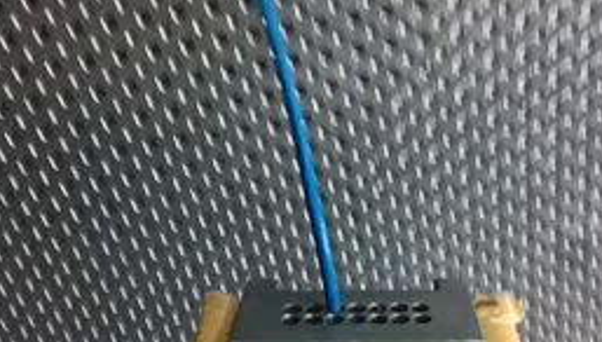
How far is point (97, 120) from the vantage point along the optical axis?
45.6 centimetres

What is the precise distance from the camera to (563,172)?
18.66 inches

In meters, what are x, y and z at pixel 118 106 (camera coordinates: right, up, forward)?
(-0.113, 0.040, 0.453)

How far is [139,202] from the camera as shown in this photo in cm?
48.2

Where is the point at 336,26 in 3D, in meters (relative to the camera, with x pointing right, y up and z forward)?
(0.021, 0.086, 0.428)

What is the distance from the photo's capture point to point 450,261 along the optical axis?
506 mm

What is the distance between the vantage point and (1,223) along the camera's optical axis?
48.5cm

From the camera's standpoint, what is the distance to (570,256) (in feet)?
1.676

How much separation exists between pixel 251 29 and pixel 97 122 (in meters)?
0.115

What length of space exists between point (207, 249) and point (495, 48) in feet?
0.771

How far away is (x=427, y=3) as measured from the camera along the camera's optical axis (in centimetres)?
41.3

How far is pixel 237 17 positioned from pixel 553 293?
312 millimetres

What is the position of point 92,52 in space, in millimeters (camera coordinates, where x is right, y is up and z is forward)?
(-122, 69, 433)

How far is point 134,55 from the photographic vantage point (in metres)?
0.435

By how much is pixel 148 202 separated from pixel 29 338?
14.9cm

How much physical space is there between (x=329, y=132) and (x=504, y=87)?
115 millimetres

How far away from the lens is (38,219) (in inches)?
19.08

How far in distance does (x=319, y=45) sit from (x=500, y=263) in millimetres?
213
